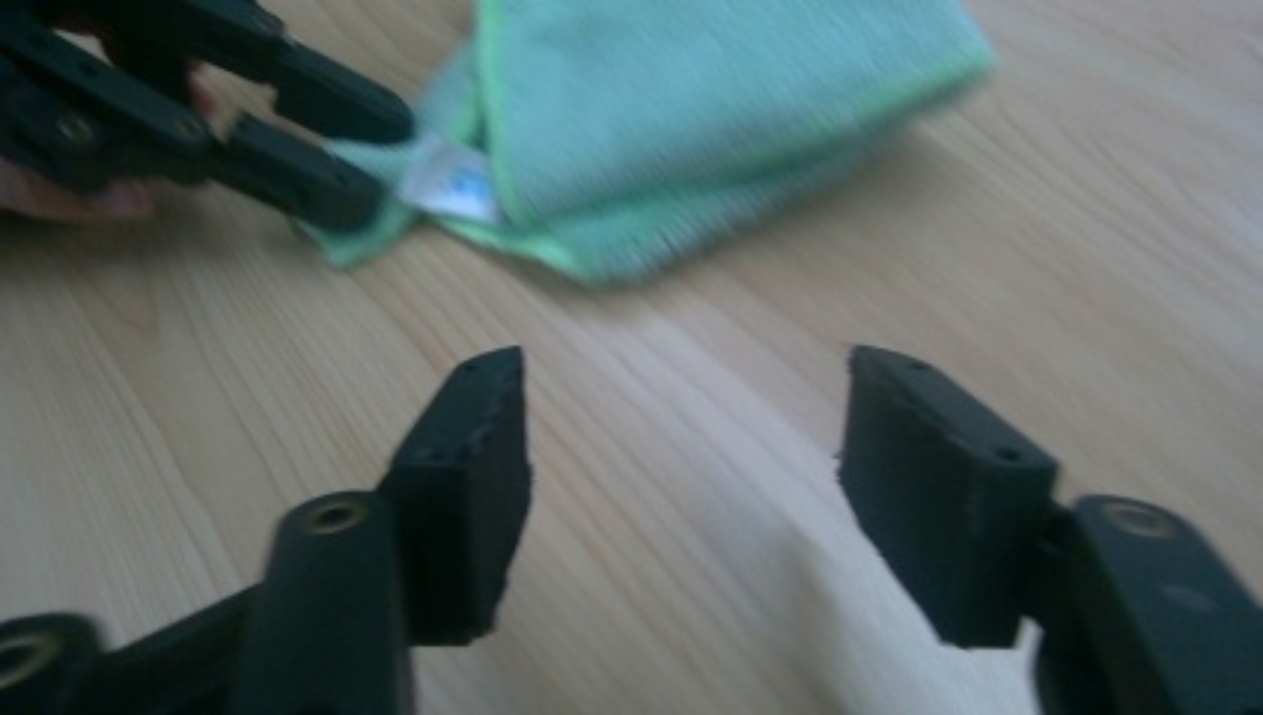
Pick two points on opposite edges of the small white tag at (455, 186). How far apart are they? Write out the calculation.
Physical size ≈ 2.0 cm
Endpoints: (446, 212), (469, 148)
Size in pixels = √((469 − 446)² + (212 − 148)²) = 68 px
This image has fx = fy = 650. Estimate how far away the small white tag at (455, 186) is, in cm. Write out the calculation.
Depth = focal length × physical size / size in pixels = 650 × 2.0 / 68 = 19.1 cm
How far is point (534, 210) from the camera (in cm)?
17.0
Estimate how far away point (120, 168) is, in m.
0.16
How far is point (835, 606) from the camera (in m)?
0.13
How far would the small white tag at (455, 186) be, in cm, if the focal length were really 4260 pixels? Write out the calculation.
Depth = focal length × physical size / size in pixels = 4260 × 2.0 / 68 = 125.3 cm
